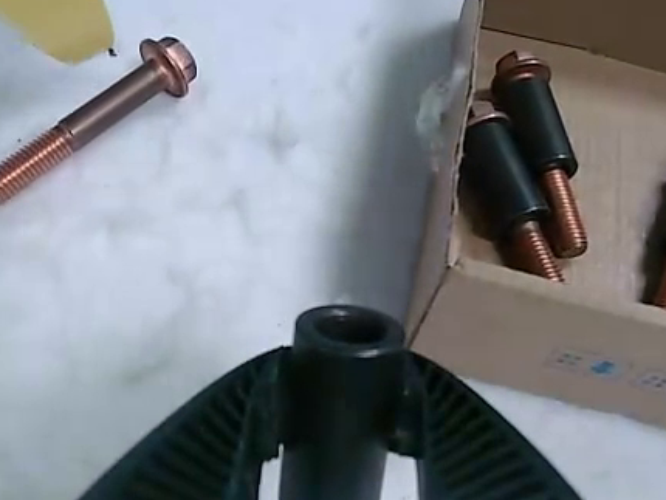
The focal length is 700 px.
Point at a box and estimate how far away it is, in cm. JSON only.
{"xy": [620, 341], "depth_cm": 15.8}
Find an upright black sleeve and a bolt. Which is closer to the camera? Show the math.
Upright black sleeve: at (338, 423), depth ≈ 11.9 cm
Bolt: at (84, 123), depth ≈ 20.2 cm
Depths: 11.9 < 20.2
Closer to the camera: upright black sleeve
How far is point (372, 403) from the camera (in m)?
0.119
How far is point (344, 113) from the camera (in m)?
0.228
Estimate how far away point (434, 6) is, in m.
0.259
